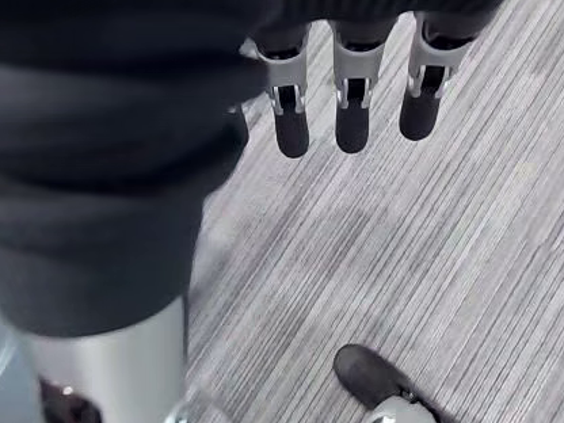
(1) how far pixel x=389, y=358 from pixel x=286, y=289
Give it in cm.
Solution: 17.4
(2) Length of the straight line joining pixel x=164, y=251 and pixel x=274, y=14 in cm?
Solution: 4.0
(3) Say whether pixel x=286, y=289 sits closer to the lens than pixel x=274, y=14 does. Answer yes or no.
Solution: No
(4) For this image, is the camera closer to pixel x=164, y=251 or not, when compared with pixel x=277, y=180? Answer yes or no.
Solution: Yes
